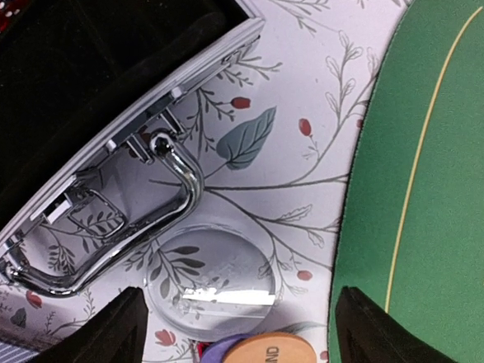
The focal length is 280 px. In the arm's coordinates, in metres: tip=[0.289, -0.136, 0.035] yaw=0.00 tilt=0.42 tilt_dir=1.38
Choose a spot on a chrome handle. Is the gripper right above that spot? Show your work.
Chrome handle: at (166, 150)
Where the gripper would land: (236, 269)
Gap right in the image ≈ -0.026 m
Gap up in the image ≈ 0.056 m
Image right, in the arm's axes = (cos(yaw), sin(yaw)) = (cos(0.00), sin(0.00)) = (1.000, 0.000)
Image up, in the arm's axes = (-sin(yaw), cos(yaw)) = (0.000, 1.000)
Move = gap right × image right + gap up × image up = -0.026 × (1.000, 0.000) + 0.056 × (0.000, 1.000) = (-0.026, 0.056) m
Target = tip + move = (0.289, -0.136) + (-0.026, 0.056) = (0.263, -0.080) m
Length of the move = √((-0.026)² + 0.056²) = 0.062 m
Lined up (within 0.02 m)? 0.062 ≥ 0.02, so no
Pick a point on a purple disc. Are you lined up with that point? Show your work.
Purple disc: at (214, 354)
Where the gripper would land: (236, 269)
Gap right in the image ≈ -0.012 m
Gap up in the image ≈ -0.042 m
Image right, in the arm's axes = (cos(yaw), sin(yaw)) = (cos(0.00), sin(0.00)) = (1.000, 0.000)
Image up, in the arm's axes = (-sin(yaw), cos(yaw)) = (0.000, 1.000)
Move = gap right × image right + gap up × image up = -0.012 × (1.000, 0.000) + (-0.042) × (0.000, 1.000) = (-0.012, -0.042) m
Target = tip + move = (0.289, -0.136) + (-0.012, -0.042) = (0.277, -0.178) m
Length of the move = √((-0.012)² + (-0.042)²) = 0.044 m
Lined up (within 0.02 m)? 0.044 ≥ 0.02, so no
